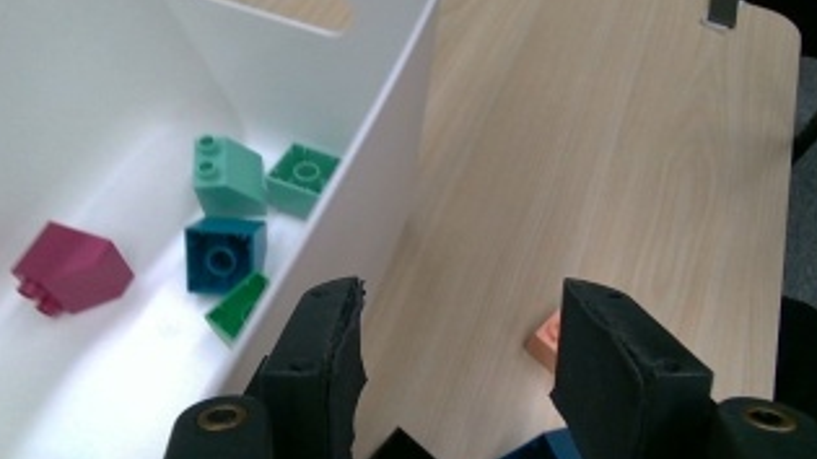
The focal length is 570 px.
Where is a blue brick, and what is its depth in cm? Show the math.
Pixel: (226, 239)
Edges: (188, 256), (263, 256)
Size in pixels = 263 - 188 = 75 px
Actual size ≈ 3.5 cm
Depth = focal length × actual size / size in pixels = 570 × 3.5 / 75 = 26.6 cm
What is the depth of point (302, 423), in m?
0.074
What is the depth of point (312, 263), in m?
0.136
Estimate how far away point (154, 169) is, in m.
0.308
